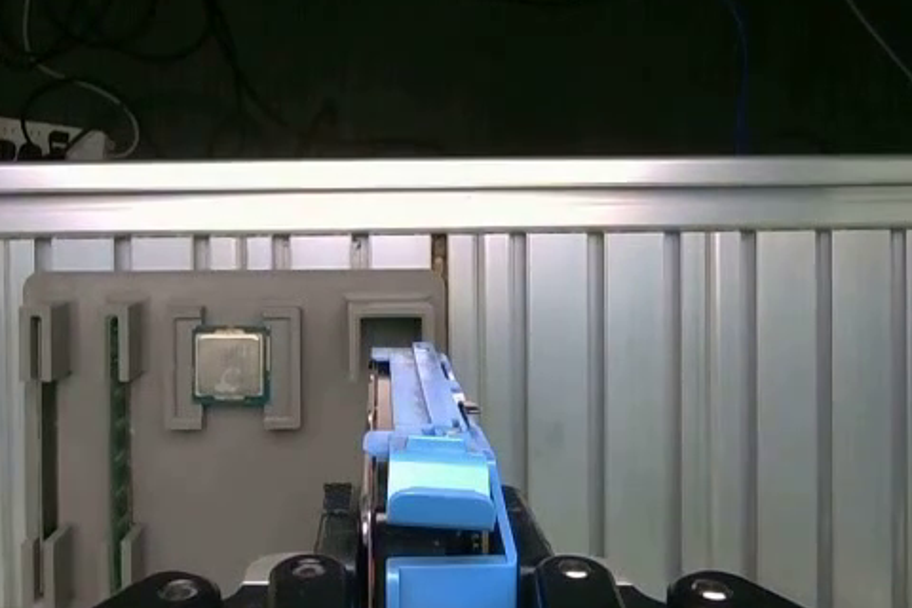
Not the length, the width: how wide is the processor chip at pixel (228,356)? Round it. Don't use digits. Three centimetres.
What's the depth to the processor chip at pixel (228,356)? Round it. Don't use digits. Thirty-six centimetres.
